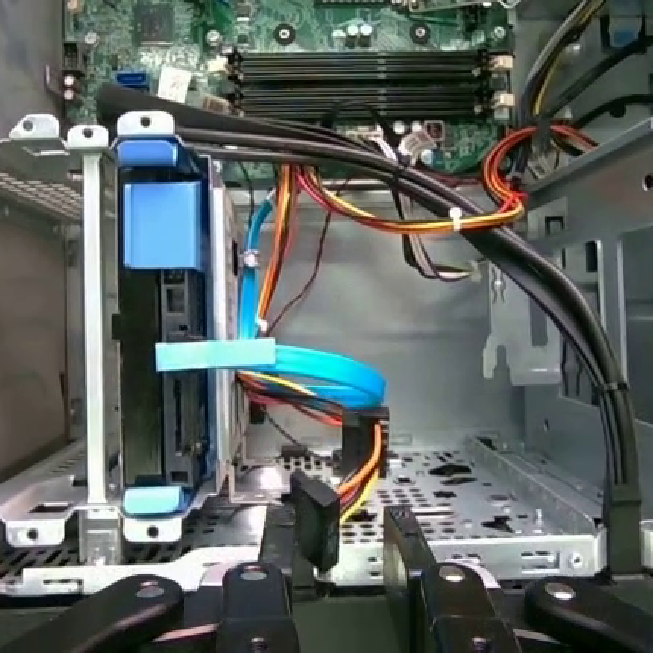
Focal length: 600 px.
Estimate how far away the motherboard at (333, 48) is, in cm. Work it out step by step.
Physical size ≈ 24.1 cm
Endpoints: (64, 48), (511, 48)
Apparent size = 511 − 64 = 447 px
Distance from the camera = focal length × physical size ÷ apparent size = 600 × 24.1 ÷ 447 = 32.3 cm
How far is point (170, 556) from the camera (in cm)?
17.7
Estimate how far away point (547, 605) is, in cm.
10.2
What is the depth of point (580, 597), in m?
0.10
